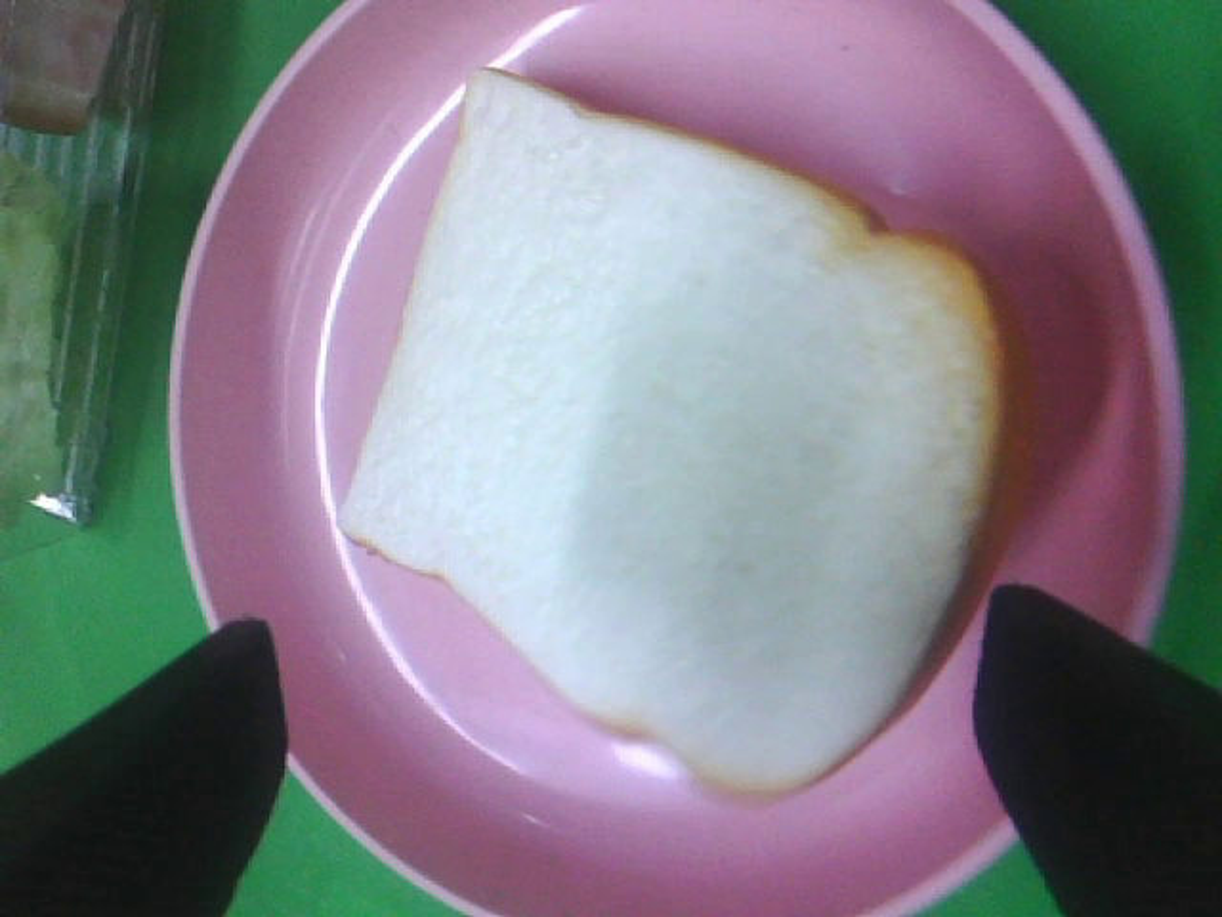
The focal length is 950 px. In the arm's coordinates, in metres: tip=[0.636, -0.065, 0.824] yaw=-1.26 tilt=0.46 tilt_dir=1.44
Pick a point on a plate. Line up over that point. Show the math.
Plate: at (919, 106)
Where the gripper would land: (738, 544)
Gap right in the picture: about 0.024 m
Gap up in the picture: about 0.078 m
Picture right, in the arm's axes = (cos(yaw), sin(yaw)) = (cos(-1.26), sin(-1.26)) = (0.306, -0.952)
Picture up, in the arm's axes = (-sin(yaw), cos(yaw)) = (0.952, 0.306)
Move = gap right * picture right + gap up * picture up = 0.024 * (0.306, -0.952) + 0.078 * (0.952, 0.306) = (0.082, 0.001) m
New position = tip + move = (0.636, -0.065) + (0.082, 0.001) = (0.718, -0.064) m
Length of the move = sqrt(0.082^2 + 0.001^2) = 0.082 m
Already lined up (within 0.02 m)? 0.082 >= 0.02, so no
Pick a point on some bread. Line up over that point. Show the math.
Bread: at (690, 411)
Where the gripper would land: (738, 544)
Gap right in the picture: about -0.011 m
Gap up in the picture: about 0.024 m
Picture right, in the arm's axes = (cos(yaw), sin(yaw)) = (cos(-1.26), sin(-1.26)) = (0.306, -0.952)
Picture up, in the arm's axes = (-sin(yaw), cos(yaw)) = (0.952, 0.306)
Move = gap right * picture right + gap up * picture up = -0.011 * (0.306, -0.952) + 0.024 * (0.952, 0.306) = (0.019, 0.018) m
New position = tip + move = (0.636, -0.065) + (0.019, 0.018) = (0.655, -0.047) m
Length of the move = sqrt(0.019^2 + 0.018^2) = 0.026 m
Already lined up (within 0.02 m)? 0.026 >= 0.02, so no
